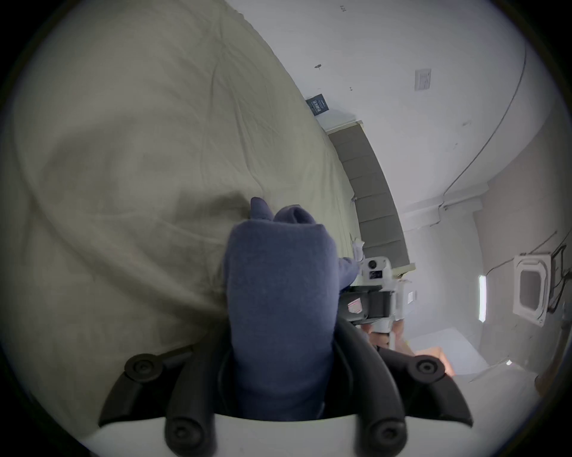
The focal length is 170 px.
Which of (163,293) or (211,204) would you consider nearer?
(163,293)

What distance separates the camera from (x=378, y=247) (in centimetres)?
93.9

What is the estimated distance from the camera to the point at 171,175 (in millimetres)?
88

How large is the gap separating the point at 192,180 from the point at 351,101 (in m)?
1.494

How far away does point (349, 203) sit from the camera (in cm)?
81.7

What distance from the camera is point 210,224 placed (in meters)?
0.110

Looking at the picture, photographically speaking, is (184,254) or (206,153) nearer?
(184,254)

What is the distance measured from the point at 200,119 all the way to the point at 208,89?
60 mm

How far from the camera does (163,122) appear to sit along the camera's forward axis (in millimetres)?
82

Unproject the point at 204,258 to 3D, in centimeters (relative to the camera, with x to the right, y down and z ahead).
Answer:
(-5.2, 1.9, 9.9)

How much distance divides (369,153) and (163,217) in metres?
1.284

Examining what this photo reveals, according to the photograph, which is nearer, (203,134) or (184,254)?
(184,254)

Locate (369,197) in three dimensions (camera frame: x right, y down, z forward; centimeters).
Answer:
(55.0, -21.2, 101.7)

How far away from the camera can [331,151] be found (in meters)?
0.887

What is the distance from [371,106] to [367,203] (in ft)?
2.969

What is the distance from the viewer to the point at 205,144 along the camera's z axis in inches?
4.64

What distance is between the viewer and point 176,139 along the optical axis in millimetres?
92

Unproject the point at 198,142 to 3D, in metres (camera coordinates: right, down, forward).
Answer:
(-0.069, -0.069, 0.111)

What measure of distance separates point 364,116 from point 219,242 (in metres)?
1.639

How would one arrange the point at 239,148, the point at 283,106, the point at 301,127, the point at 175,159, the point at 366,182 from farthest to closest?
the point at 366,182 > the point at 301,127 > the point at 283,106 > the point at 239,148 > the point at 175,159

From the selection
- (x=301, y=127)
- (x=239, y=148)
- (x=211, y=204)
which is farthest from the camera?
(x=301, y=127)

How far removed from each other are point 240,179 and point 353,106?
148.6 centimetres

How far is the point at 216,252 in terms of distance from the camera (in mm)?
110
